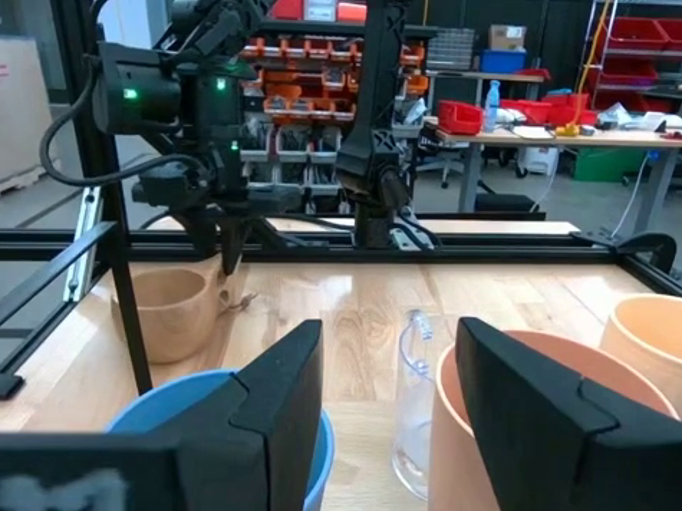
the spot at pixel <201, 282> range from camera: 49.1 cm
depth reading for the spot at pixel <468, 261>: 65.7 cm
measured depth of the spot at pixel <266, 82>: 217.2 cm
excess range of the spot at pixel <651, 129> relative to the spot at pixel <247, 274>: 182.5 cm
